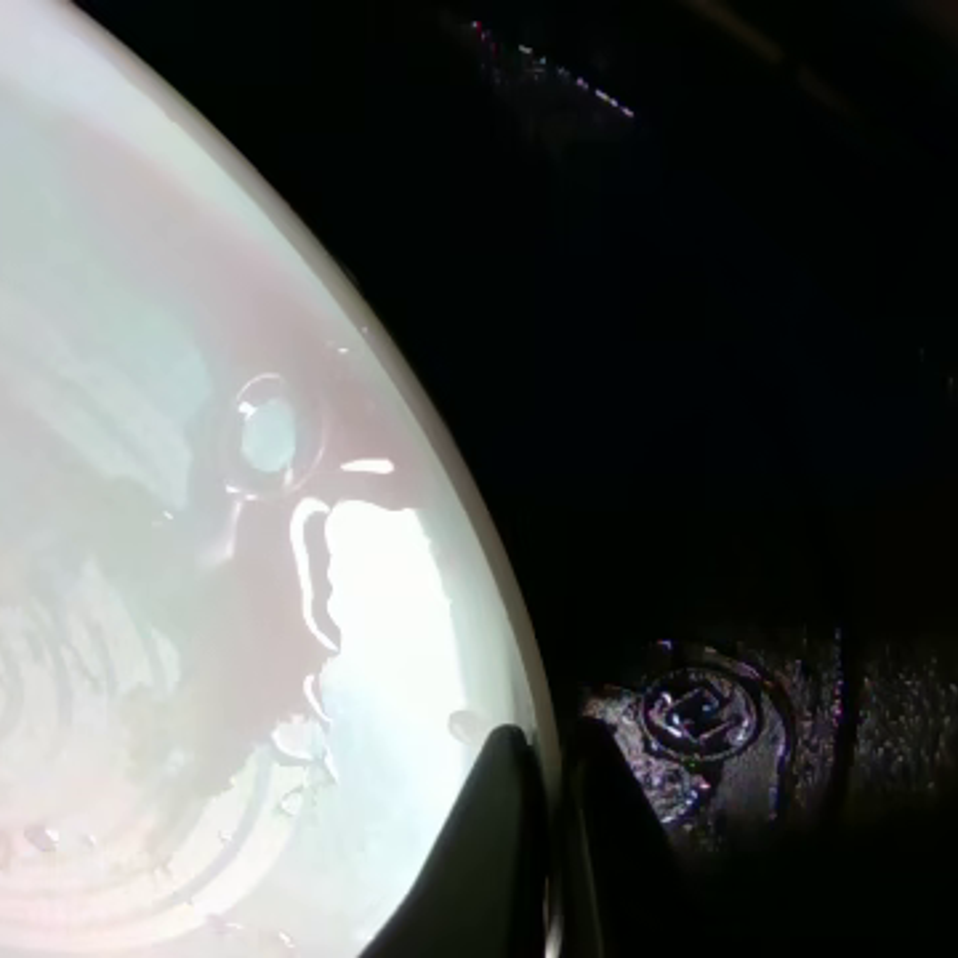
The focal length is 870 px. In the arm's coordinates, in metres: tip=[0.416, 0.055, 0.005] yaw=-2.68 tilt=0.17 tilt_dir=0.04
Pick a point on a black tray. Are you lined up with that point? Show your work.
Black tray: at (709, 717)
Going straight down, the gripper lands at: (526, 789)
Gap right in the picture ~ 0.021 m
Gap up in the picture ~ 0.003 m
Picture right, in the arm's axes = (cos(yaw), sin(yaw)) = (cos(-2.68), sin(-2.68)) = (-0.895, -0.445)
Picture up, in the arm's axes = (-sin(yaw), cos(yaw)) = (0.445, -0.895)
Move = gap right * picture right + gap up * picture up = 0.021 * (-0.895, -0.445) + 0.003 * (0.445, -0.895) = (-0.017, -0.012) m
Target = tip + move = (0.416, 0.055) + (-0.017, -0.012) = (0.399, 0.043) m
Distance to move = sqrt((-0.017)**2 + (-0.012)**2) = 0.021 m
Lined up (within 0.02 m)? 0.021 >= 0.02, so no
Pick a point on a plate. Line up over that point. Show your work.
Plate: at (33, 536)
Going straight down, the gripper lands at: (526, 789)
Gap right in the picture ~ -0.062 m
Gap up in the picture ~ 0.022 m
Picture right, in the arm's axes = (cos(yaw), sin(yaw)) = (cos(-2.68), sin(-2.68)) = (-0.895, -0.445)
Picture up, in the arm's axes = (-sin(yaw), cos(yaw)) = (0.445, -0.895)
Move = gap right * picture right + gap up * picture up = -0.062 * (-0.895, -0.445) + 0.022 * (0.445, -0.895) = (0.065, 0.008) m
Target = tip + move = (0.416, 0.055) + (0.065, 0.008) = (0.481, 0.063) m
Distance to move = sqrt(0.065**2 + 0.008**2) = 0.065 m
Lined up before the move (within 0.02 m)? 0.065 >= 0.02, so no
